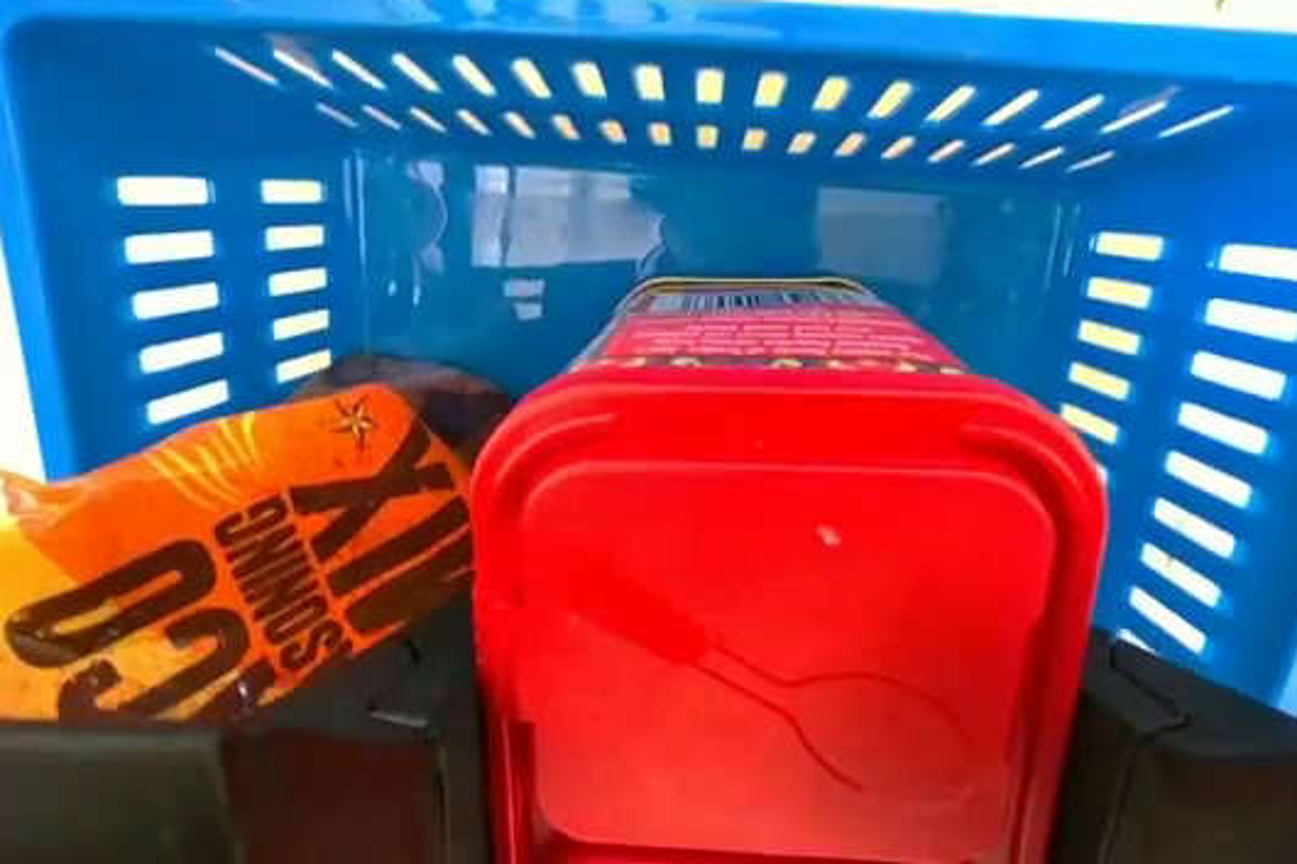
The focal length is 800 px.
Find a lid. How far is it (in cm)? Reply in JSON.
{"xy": [789, 547], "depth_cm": 5.9}
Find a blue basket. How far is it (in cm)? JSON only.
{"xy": [321, 170], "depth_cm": 12.9}
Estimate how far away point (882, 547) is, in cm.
5.8
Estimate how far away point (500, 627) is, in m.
0.063
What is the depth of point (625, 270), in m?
0.137
